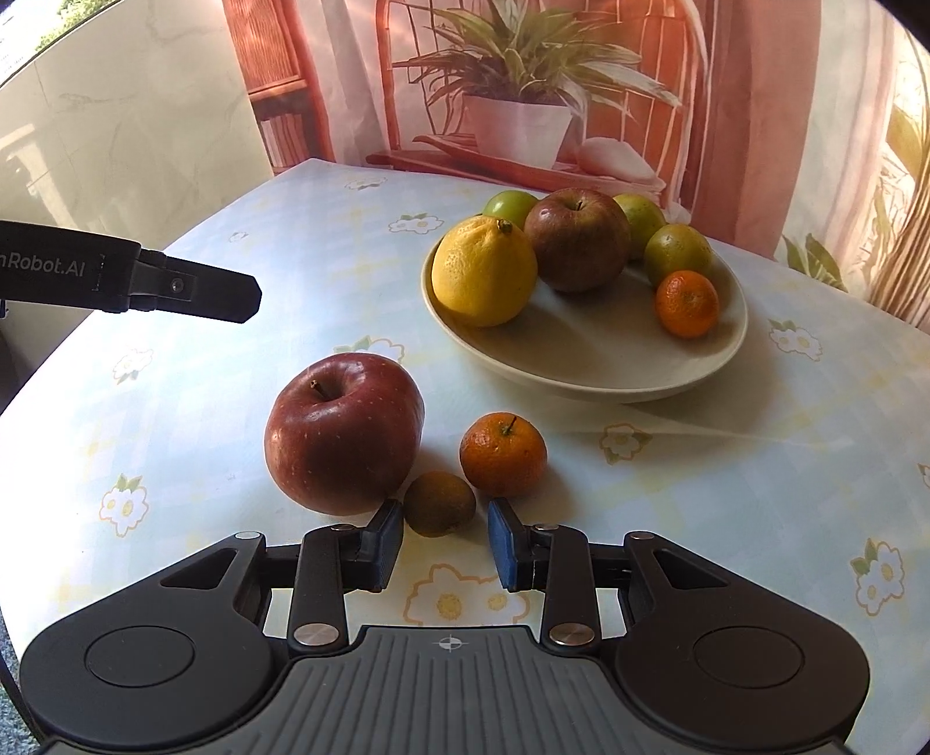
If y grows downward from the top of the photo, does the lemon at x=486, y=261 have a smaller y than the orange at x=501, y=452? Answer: Yes.
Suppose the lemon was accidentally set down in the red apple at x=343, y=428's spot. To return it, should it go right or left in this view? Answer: Right.
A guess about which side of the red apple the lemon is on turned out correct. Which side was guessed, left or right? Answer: Right.
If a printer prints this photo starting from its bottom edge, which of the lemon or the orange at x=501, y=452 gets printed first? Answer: The orange.
